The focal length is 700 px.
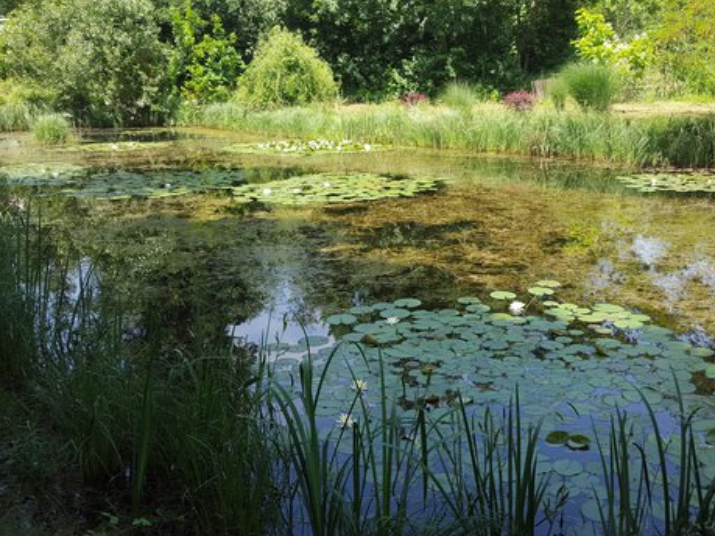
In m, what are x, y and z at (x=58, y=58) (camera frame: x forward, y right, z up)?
(18.47, -7.78, 5.45)

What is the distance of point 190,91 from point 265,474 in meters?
19.6

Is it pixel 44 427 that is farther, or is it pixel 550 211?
pixel 550 211

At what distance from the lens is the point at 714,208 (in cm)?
671

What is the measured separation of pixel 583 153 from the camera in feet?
33.3

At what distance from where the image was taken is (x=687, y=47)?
10321mm

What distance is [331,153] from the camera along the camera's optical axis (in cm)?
1205

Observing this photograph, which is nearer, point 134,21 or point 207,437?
point 207,437

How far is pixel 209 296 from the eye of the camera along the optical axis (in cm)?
452

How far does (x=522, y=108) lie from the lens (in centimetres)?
1287

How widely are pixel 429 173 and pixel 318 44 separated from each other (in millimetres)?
13841

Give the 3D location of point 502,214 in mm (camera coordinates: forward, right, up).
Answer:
(6685, 1385, 514)

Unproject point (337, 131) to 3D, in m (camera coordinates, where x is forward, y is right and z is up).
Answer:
(13.63, -0.39, 2.64)

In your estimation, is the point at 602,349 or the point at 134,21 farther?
the point at 134,21

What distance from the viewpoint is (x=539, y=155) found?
10783mm

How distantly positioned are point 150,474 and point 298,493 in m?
0.51

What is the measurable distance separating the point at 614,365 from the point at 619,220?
3.45 metres

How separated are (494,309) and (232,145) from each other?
10.5m

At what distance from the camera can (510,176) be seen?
8.90 meters

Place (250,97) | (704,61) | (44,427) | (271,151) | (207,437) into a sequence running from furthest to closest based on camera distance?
(250,97), (271,151), (704,61), (44,427), (207,437)

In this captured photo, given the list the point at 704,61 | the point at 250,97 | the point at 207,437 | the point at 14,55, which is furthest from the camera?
the point at 14,55

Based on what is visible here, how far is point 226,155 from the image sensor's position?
1230 cm

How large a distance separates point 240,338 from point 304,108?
12644 mm
